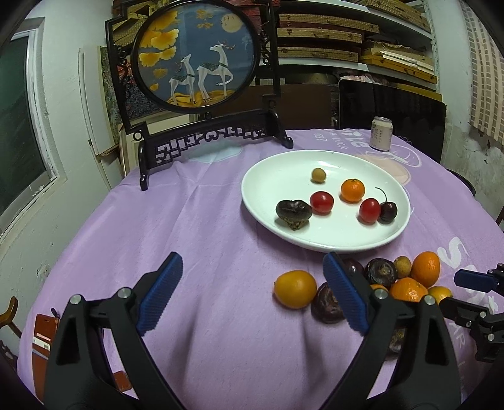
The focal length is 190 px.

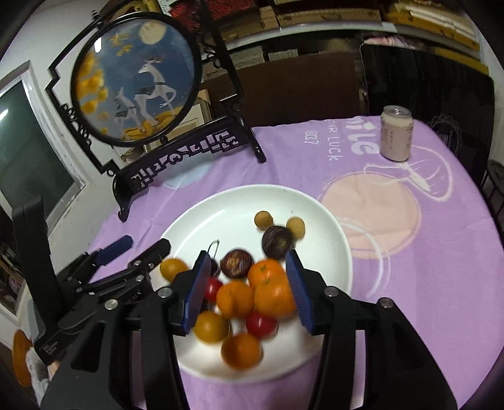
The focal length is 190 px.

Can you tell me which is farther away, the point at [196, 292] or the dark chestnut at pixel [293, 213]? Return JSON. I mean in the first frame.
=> {"estimate": "dark chestnut at pixel [293, 213]"}
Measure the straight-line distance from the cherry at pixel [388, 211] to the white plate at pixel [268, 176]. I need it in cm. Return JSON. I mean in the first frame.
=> {"estimate_cm": 20.0}
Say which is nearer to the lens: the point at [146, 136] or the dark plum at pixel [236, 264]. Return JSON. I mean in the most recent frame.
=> {"estimate": "dark plum at pixel [236, 264]"}
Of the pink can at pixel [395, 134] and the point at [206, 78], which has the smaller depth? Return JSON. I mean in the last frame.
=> {"estimate": "pink can at pixel [395, 134]"}
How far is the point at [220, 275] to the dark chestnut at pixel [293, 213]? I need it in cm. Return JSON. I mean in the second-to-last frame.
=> {"estimate_cm": 10.7}
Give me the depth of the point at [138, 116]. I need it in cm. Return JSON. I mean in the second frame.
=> {"estimate_cm": 33.2}
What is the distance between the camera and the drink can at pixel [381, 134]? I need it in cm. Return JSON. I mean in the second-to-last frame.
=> {"estimate_cm": 42.1}
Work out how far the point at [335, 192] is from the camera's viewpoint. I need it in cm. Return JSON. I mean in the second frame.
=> {"estimate_cm": 27.3}
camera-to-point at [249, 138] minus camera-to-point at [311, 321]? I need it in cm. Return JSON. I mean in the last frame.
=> {"estimate_cm": 32.4}
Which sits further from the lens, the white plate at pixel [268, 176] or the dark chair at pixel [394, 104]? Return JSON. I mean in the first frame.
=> {"estimate": "dark chair"}
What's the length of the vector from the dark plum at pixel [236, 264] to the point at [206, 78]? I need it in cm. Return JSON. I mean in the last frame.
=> {"estimate_cm": 112.4}
